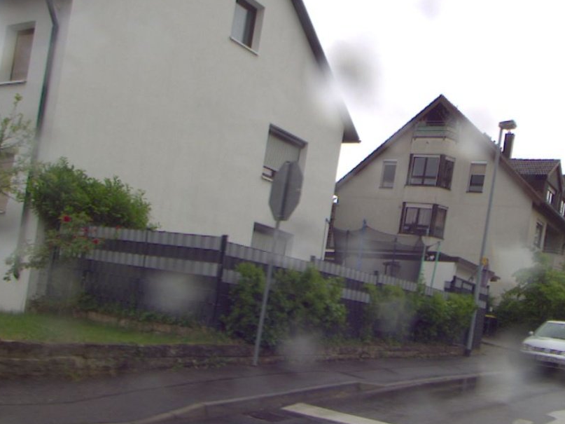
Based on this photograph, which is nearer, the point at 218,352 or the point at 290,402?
the point at 290,402

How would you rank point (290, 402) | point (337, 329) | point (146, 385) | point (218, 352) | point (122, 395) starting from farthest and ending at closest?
point (337, 329) → point (218, 352) → point (290, 402) → point (146, 385) → point (122, 395)

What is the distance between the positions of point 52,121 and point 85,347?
7410mm

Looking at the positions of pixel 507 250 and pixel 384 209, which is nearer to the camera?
pixel 507 250

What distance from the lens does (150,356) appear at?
29.3 ft

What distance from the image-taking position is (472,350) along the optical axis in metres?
18.0

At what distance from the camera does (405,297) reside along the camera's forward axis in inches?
583

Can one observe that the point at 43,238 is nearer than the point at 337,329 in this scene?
No

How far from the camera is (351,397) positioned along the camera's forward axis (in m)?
9.98

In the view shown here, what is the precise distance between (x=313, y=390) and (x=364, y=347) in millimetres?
4315

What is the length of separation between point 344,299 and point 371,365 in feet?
4.85

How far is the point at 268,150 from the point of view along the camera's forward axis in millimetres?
19918

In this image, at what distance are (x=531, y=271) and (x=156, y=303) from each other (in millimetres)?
25088

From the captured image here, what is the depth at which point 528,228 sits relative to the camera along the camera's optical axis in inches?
1432

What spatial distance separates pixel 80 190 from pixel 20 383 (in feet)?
21.7

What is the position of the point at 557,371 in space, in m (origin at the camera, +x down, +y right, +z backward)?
(3.78, 6.83, -16.39)

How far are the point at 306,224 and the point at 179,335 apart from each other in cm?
1061

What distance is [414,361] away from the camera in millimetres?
14752

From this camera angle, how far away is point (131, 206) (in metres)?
14.4

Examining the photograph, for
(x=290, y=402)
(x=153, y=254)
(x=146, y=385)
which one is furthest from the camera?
(x=153, y=254)

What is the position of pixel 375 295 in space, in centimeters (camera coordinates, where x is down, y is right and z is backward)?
(165, 194, -1411)

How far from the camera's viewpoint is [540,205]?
118 ft

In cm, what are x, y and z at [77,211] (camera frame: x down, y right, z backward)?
(2, -396, -1385)
